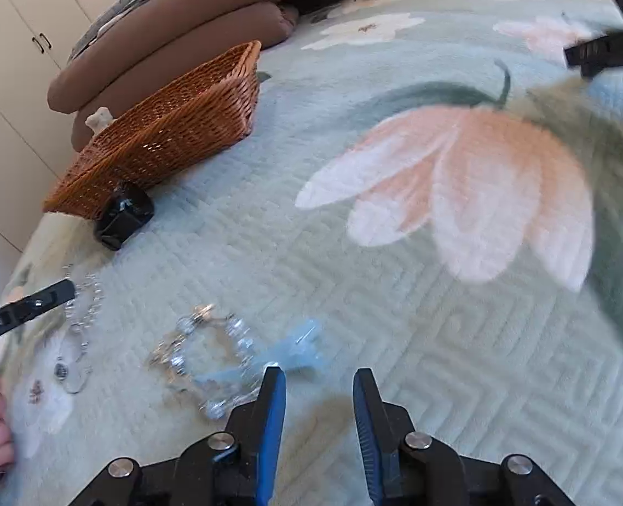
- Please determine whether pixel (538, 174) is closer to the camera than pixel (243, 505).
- no
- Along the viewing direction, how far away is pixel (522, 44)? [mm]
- Estimated at 269 mm.
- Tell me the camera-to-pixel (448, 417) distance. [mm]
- It's 105 mm away.
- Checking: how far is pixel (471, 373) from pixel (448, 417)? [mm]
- About 19 mm.
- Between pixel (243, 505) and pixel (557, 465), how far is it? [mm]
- ~105 mm
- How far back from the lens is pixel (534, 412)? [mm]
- Its depth is about 92 mm.
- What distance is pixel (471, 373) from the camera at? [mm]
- The camera is 111 mm from pixel (471, 373).
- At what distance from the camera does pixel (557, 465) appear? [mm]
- Roughly 76 mm.
